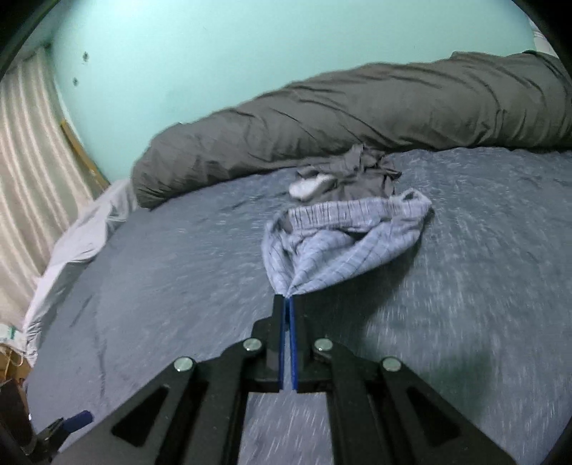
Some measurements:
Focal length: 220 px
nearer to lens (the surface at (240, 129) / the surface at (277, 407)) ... surface at (277, 407)
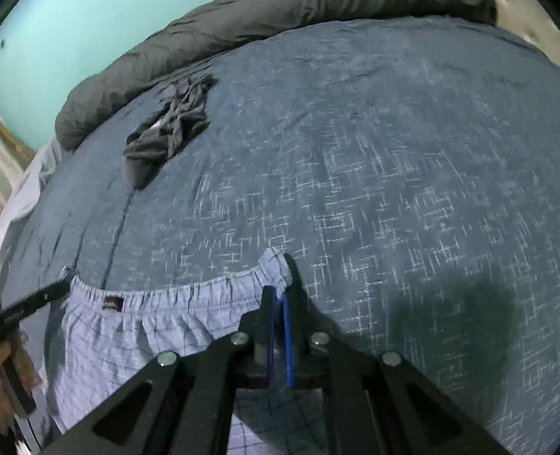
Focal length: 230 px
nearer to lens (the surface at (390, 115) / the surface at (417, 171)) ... surface at (417, 171)
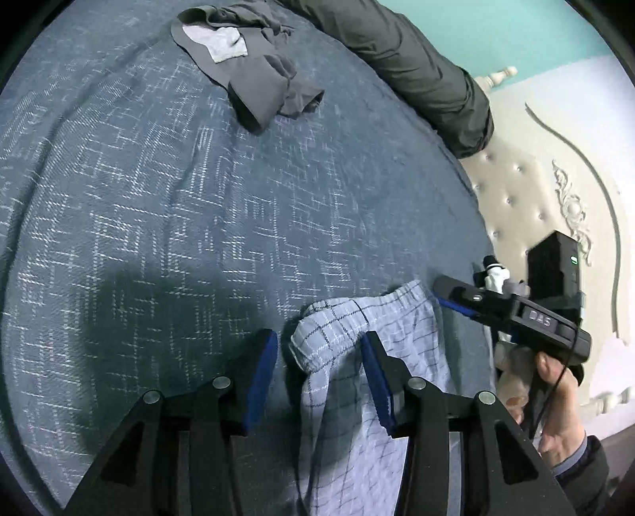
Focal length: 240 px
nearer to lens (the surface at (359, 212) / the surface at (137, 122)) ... surface at (137, 122)
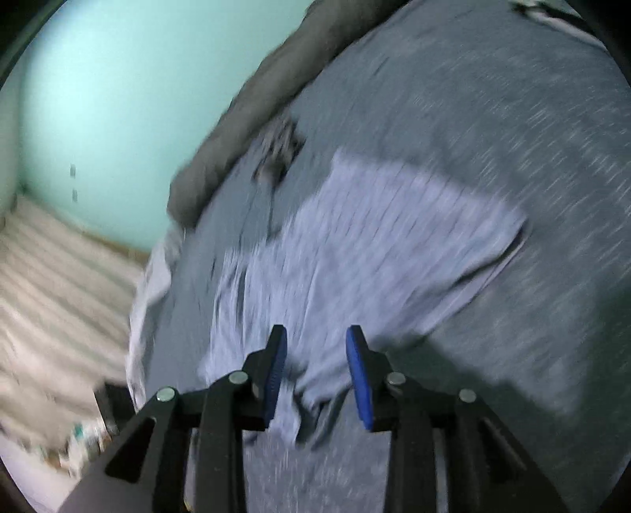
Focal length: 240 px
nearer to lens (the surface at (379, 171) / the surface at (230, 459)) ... surface at (230, 459)
